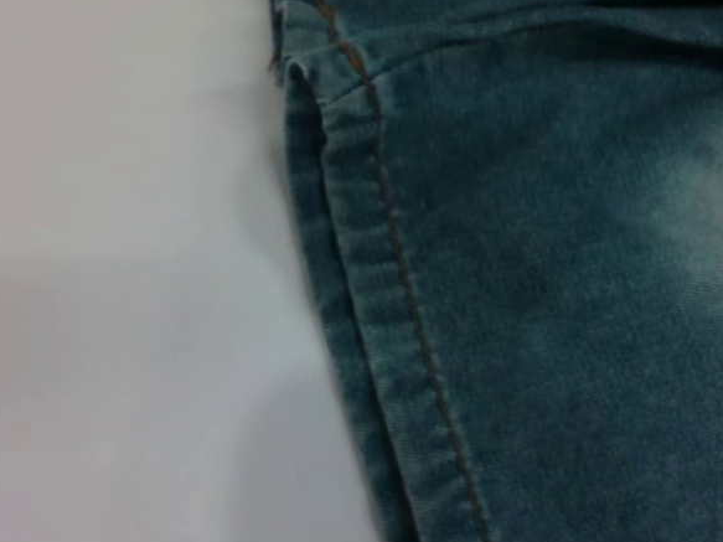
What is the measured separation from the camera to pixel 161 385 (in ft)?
0.755

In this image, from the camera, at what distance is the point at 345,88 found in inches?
9.41

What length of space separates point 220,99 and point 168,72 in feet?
0.067

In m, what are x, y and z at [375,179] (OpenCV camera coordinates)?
(0.004, -0.030, 0.247)

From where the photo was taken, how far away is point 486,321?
0.237 m

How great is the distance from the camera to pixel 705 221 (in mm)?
246

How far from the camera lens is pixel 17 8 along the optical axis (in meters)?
0.261

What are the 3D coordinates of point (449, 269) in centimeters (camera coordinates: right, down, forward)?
(2.8, 0.0, 24.1)

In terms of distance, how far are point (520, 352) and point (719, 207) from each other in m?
0.081

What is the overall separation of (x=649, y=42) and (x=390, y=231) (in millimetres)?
101

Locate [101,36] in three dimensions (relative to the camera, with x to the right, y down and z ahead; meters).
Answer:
(-0.090, -0.081, 0.262)

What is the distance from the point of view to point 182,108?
25.7 centimetres

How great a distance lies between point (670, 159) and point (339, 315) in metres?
0.118

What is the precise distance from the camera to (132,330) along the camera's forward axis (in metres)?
0.234

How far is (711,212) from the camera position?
0.247 m

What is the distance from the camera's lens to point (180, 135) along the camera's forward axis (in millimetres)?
254

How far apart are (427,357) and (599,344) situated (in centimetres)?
5.2

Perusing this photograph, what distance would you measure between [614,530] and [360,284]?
4.07 inches
